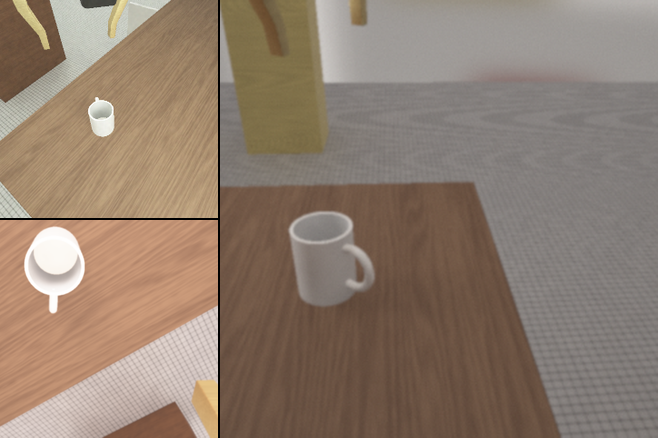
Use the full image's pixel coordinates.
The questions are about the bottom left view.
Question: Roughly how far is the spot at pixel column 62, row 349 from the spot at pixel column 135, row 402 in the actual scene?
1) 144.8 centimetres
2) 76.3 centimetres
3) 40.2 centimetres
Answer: 1

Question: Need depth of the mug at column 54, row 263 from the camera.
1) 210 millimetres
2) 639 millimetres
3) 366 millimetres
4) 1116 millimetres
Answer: 3

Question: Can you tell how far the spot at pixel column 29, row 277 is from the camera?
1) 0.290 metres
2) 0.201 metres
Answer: 1

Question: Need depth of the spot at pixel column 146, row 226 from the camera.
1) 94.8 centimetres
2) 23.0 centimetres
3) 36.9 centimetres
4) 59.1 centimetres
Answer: 3

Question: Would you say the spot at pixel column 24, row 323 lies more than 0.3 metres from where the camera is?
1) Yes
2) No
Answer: 1

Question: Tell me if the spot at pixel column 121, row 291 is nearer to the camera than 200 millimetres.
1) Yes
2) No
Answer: 2

